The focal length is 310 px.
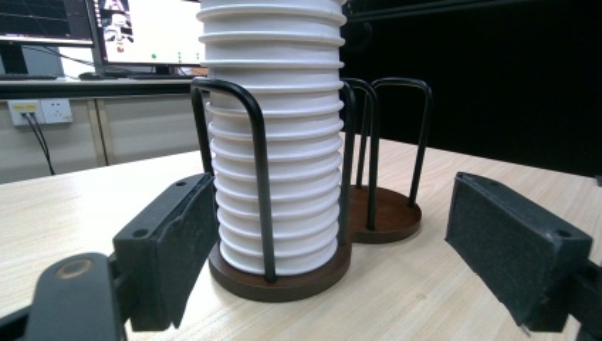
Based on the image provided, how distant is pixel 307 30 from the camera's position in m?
0.16

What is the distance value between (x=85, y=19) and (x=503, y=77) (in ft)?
5.68

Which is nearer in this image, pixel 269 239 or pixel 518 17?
pixel 269 239

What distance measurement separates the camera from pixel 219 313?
0.597 feet

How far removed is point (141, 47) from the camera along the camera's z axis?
156.6 centimetres

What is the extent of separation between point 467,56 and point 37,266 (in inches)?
41.86

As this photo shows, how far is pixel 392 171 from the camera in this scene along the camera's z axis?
44.2 centimetres

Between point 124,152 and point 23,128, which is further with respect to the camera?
point 124,152

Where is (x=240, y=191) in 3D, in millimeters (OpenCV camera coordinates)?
(-36, 12, 182)

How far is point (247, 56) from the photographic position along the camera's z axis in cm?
15.7

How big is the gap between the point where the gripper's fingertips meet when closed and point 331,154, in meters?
0.08

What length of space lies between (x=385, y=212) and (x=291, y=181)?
14.4 centimetres

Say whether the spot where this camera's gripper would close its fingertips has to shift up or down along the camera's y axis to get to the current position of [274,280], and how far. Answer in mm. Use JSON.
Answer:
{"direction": "down", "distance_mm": 60}

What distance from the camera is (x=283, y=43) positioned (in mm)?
155

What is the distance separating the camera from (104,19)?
1.44 meters

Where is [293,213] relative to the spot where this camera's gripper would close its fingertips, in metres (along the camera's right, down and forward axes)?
(-0.014, 0.018, 0.069)

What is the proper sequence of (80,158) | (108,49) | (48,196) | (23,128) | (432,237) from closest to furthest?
(432,237), (48,196), (23,128), (80,158), (108,49)

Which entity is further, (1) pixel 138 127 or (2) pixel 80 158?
(1) pixel 138 127

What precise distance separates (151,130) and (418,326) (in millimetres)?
1472

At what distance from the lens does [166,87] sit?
4.049 ft

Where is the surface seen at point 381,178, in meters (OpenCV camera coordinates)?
(0.107, 0.010, 0.415)

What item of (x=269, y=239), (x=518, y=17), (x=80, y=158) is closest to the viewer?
(x=269, y=239)

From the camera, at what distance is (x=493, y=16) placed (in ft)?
2.74

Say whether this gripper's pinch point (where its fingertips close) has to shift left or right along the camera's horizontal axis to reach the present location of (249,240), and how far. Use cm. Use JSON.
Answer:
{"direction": "left", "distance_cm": 4.2}

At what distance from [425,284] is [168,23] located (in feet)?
5.97

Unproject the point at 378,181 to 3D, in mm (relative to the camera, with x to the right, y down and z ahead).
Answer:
(101, 14, 403)

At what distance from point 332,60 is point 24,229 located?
0.994 feet
